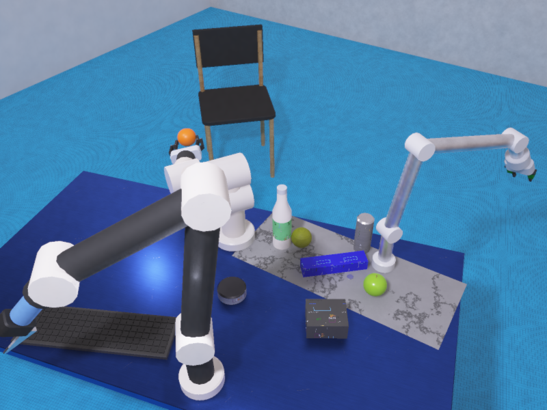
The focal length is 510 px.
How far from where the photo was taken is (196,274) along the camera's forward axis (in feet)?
3.243

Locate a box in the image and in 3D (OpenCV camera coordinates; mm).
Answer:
[326,318], at (142, 305, 1354)

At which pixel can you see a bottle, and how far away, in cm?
[282,220], 155.3 cm

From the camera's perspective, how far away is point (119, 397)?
6.938 feet

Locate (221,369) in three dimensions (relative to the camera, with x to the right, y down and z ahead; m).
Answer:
(-0.131, 0.411, 1.264)

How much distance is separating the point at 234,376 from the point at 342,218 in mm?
1787

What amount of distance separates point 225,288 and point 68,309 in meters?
0.450

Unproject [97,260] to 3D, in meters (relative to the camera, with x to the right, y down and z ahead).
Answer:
(-0.322, 0.102, 0.924)

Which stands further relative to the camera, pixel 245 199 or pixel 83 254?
pixel 245 199

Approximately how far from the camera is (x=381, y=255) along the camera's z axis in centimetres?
152.8

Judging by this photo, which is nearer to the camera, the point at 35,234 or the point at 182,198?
the point at 182,198

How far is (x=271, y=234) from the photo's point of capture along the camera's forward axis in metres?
1.689

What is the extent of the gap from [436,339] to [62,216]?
4.240 feet

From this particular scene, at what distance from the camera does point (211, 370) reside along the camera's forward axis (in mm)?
1229

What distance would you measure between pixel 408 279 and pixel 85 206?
45.09 inches

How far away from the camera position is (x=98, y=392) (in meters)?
2.133

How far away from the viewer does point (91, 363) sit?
1.321 metres

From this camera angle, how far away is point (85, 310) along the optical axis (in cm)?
143.4

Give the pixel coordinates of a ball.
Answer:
(301, 237)
